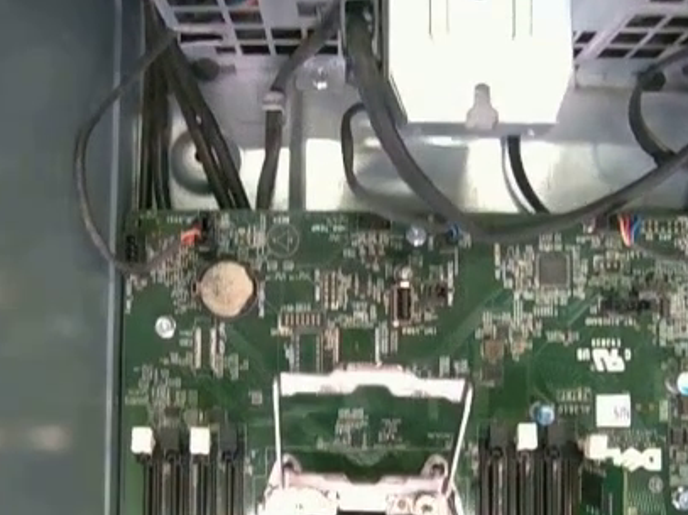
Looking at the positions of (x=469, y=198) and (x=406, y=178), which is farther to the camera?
(x=469, y=198)

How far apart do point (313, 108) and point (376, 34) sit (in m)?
0.09

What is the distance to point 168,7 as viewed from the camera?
0.23m

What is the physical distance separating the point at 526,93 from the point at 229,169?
0.426 ft

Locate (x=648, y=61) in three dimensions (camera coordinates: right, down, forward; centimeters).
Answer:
(12.0, -7.7, 26.9)

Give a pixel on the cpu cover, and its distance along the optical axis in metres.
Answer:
(371, 382), 0.249 metres

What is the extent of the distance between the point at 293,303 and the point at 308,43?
0.10m

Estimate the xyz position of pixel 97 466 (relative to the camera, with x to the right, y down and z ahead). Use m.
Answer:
(-0.087, 0.074, 0.230)

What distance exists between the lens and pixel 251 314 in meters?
0.25

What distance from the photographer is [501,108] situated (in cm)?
17.7

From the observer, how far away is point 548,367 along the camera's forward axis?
0.820 ft

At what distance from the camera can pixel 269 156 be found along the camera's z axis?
271 millimetres

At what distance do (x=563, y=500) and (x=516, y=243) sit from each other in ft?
0.32

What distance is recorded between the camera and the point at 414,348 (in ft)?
0.82

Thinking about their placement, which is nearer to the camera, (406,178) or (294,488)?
(406,178)

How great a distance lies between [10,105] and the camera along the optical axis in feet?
0.54

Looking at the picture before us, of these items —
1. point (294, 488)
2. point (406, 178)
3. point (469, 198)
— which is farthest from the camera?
point (469, 198)

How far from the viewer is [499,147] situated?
0.27 metres
